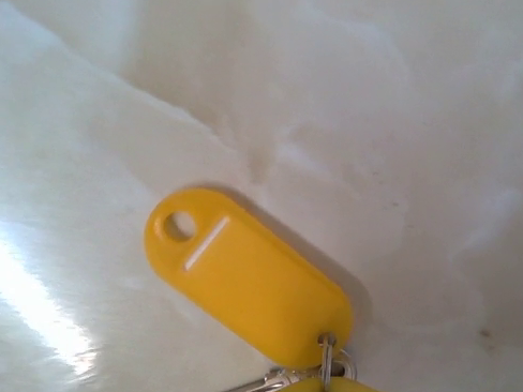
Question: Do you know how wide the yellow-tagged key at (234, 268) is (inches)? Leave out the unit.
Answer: 0.9

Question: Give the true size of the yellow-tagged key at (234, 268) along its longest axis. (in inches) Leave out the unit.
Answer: 2.0

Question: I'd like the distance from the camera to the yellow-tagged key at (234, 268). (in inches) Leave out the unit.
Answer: 3.5

